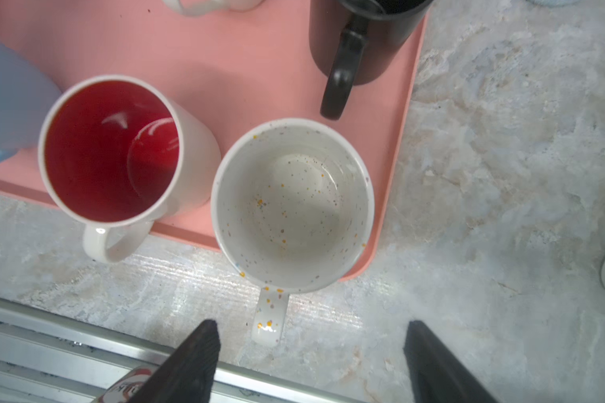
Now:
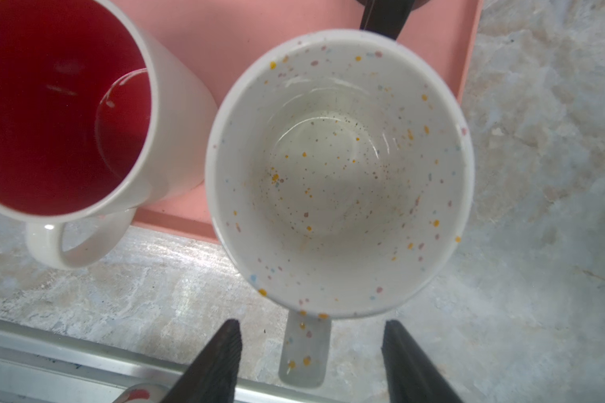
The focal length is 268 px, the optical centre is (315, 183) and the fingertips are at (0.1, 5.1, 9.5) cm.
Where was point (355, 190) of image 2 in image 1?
[320, 214]
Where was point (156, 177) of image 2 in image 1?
[172, 199]
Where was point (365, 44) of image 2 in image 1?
[310, 126]
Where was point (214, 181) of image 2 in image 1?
[216, 206]
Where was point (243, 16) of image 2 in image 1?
[241, 82]
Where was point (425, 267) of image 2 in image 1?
[344, 262]
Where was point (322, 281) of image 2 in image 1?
[283, 272]
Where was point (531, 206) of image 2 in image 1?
[456, 231]
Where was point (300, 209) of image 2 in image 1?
[278, 226]
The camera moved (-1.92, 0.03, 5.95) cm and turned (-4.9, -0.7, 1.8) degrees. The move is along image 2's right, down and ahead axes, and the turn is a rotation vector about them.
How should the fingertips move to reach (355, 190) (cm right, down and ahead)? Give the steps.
Match in image 1: (320, 214)
Lens distortion: small
Without the rotation = (320, 214) rotated by (4.9, 0.7, -1.8) degrees = (324, 191)
Parallax in x = 324 - 355 = -31 px
Pixels from centre = 324 - 315 = 9 px
Depth = (focal length * move right - pixels from centre * move ahead) / parallax = (268 * (-1.92) - 9 * 5.95) / (-31) = (-514.56 - 53.55) / (-31) = -568.11 / (-31) = 18.3 cm
Right of the camera = (x - centre x) * depth / focal length = (355 - 315) * 18.3 / 268 = 2.7 cm
Down from the camera = (y - centre y) * depth / focal length = (190 - 183) * 18.3 / 268 = 0.5 cm
Offset = (right, down, depth) - fingertips = (2.7, 0.5, 18.3) - (0.1, 5.1, 9.5) = (2.6, -4.6, 8.8) cm
Is that point where the fingertips would close? no
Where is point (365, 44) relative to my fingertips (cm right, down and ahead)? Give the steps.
Match in image 1: (310, 126)
Lens distortion: small
Without the rotation = (310, 126) rotated by (4.9, 0.7, -1.8) degrees = (311, 102)
Parallax in y = 102 - 44 = 58 px
Pixels from centre = 102 - 183 = -81 px
Depth = (focal length * move down - pixels from centre * move ahead) / parallax = (268 * 0.03 - (-81) * 5.95) / 58 = (8.04 - (-481.95)) / 58 = 489.99 / 58 = 8.4 cm
Right of the camera ≈ 1.6 cm
Down from the camera ≈ -4.1 cm
Offset = (right, down, depth) - fingertips = (1.6, -4.1, 8.4) - (0.1, 5.1, 9.5) = (1.5, -9.2, -1.1) cm
Is that point where the fingertips would close? no
